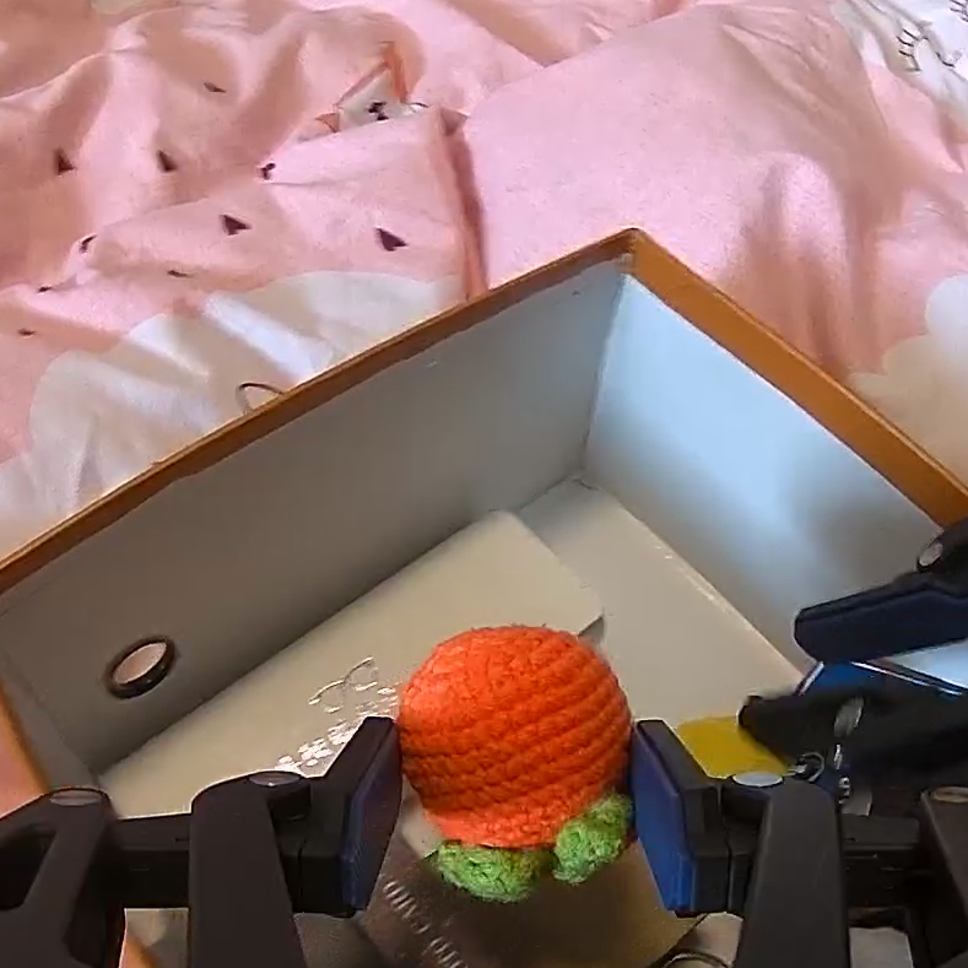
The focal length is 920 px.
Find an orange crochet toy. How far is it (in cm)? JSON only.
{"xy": [513, 730], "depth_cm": 14.2}
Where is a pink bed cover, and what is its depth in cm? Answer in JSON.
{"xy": [28, 111], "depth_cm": 38.3}
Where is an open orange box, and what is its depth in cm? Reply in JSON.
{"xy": [303, 401], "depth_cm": 21.6}
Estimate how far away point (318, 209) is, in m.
0.382
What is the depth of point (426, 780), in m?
0.147
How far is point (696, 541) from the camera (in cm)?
32.6
